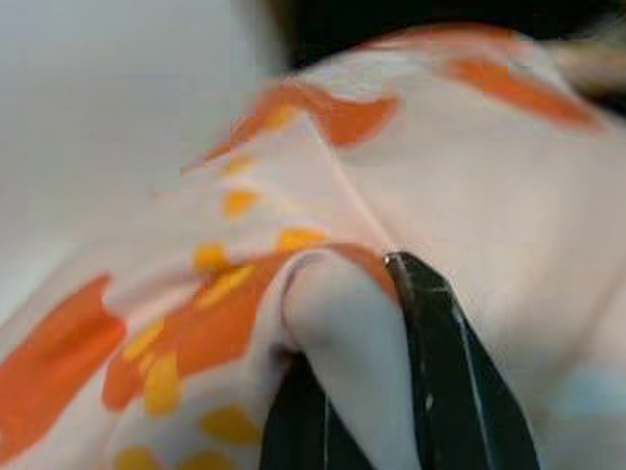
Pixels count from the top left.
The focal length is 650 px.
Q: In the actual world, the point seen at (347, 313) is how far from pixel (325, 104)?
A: 10.0cm.
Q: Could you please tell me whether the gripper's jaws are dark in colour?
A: Yes, they are dark.
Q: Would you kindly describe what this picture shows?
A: A blurry close-up shows a dark gripper at a piece of pale fabric patterned with orange and yellow shapes.
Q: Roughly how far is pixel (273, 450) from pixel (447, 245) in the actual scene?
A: 5.7cm.
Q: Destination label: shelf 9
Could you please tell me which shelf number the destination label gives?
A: The label gives shelf 9.
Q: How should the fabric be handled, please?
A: Pinch a fold of it gently and lift slowly so that it doesn't snag or slip.
